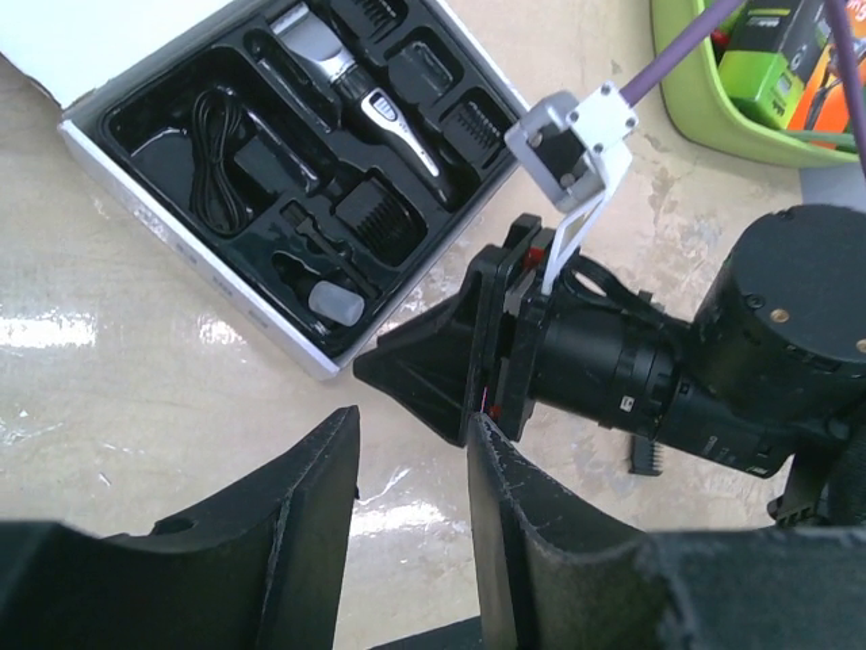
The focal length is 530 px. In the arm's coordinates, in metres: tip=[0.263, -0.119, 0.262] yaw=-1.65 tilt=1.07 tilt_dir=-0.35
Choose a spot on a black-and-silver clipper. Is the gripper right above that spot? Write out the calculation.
Black-and-silver clipper: pixel (363, 95)
Going straight down, the gripper lands at: (269, 417)
Gap right in the image ~ 0.044 m
Gap up in the image ~ 0.227 m
Image right, in the arm's axes = (cos(yaw), sin(yaw)) = (cos(-1.65), sin(-1.65)) = (-0.079, -0.997)
Image up, in the arm's axes = (-sin(yaw), cos(yaw)) = (0.997, -0.079)
Move = gap right * image right + gap up * image up = 0.044 * (-0.079, -0.997) + 0.227 * (0.997, -0.079) = (0.223, -0.062) m
Target = tip + move = (0.263, -0.119) + (0.223, -0.062) = (0.486, -0.181) m
Length of the move = sqrt(0.223**2 + (-0.062)**2) = 0.231 m
Lined up (within 0.02 m)? 0.231 >= 0.02, so no
